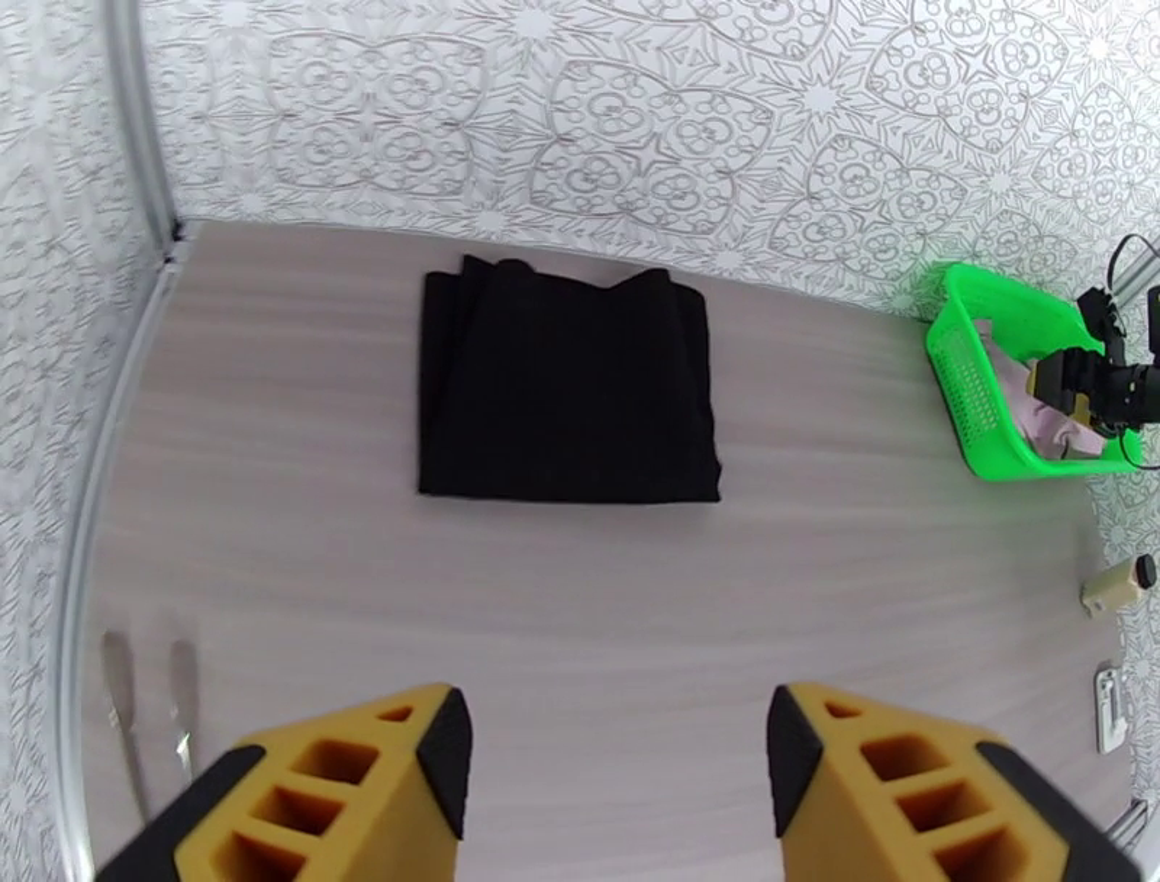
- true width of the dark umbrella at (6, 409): not visible
- the bare wooden table at (361, 611) depth estimate: 0.36 m
